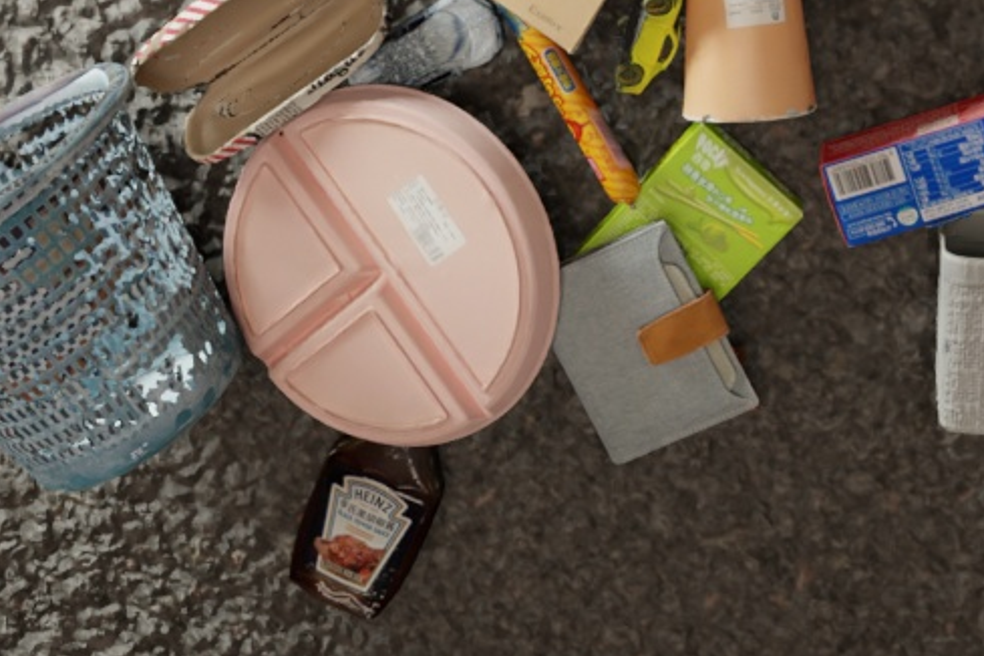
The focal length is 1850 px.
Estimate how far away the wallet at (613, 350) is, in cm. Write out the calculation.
Edge pixels: (596, 249), (690, 436)
Physical size ≈ 12.7 cm
Size in the image = √((690 − 596)² + (436 − 249)²) = 209 px
Distance = focal length × physical size ÷ size in the image = 1850 × 12.7 ÷ 209 = 112.4 cm
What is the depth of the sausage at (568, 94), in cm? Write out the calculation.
Edge pixels: (510, 12), (624, 205)
Physical size ≈ 13.5 cm
Size in the image = √((624 − 510)² + (205 − 12)²) = 224 px
Distance = focal length × physical size ÷ size in the image = 1850 × 13.5 ÷ 224 = 111.5 cm
